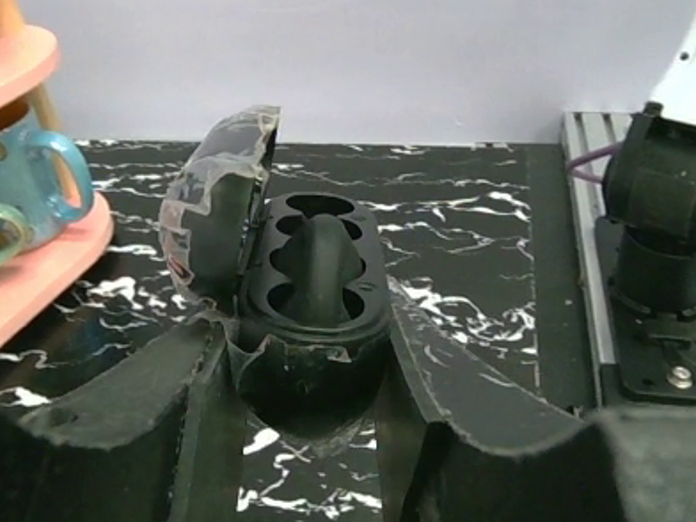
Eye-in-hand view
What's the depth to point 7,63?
51.3 cm.
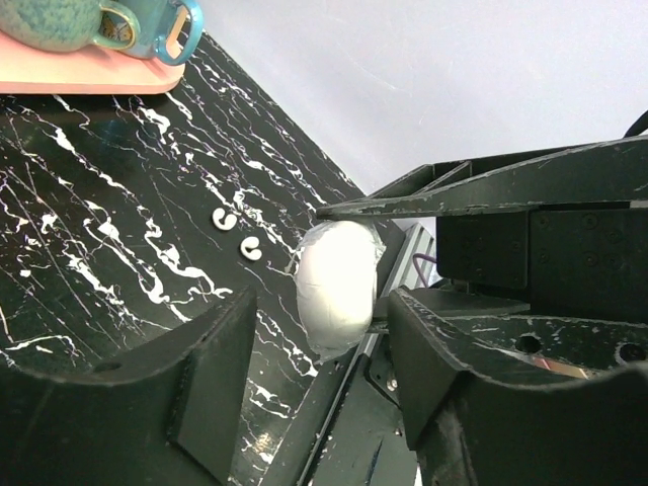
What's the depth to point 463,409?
6.8 cm.
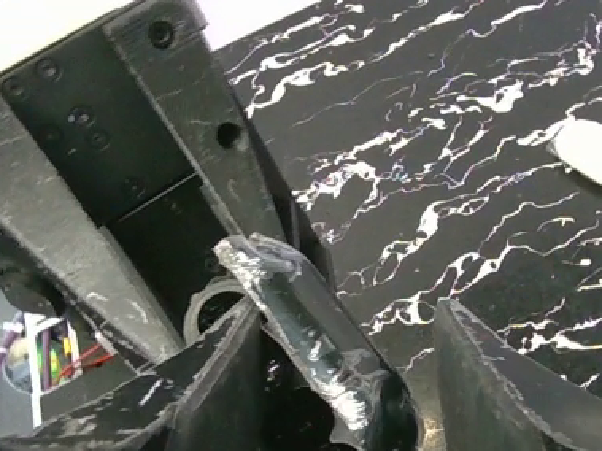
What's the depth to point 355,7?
65.9 cm.
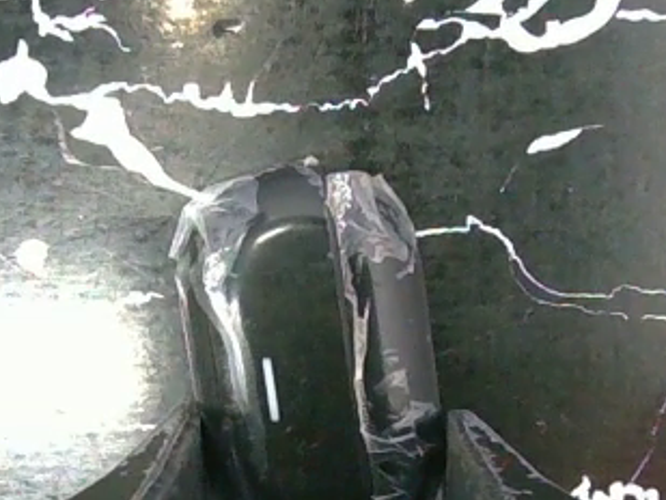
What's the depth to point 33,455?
14.9 cm.
